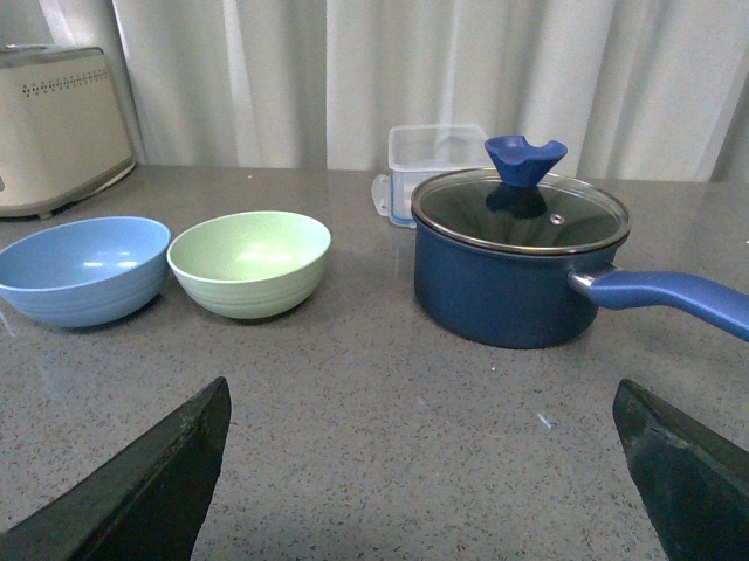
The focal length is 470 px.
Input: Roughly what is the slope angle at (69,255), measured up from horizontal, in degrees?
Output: 57
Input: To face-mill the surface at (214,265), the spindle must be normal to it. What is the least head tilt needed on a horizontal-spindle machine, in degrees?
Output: 34
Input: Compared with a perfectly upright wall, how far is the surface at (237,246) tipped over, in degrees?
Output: 31
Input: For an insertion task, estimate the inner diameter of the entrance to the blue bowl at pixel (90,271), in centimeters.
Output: 13
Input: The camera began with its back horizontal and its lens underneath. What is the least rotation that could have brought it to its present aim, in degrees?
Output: 60
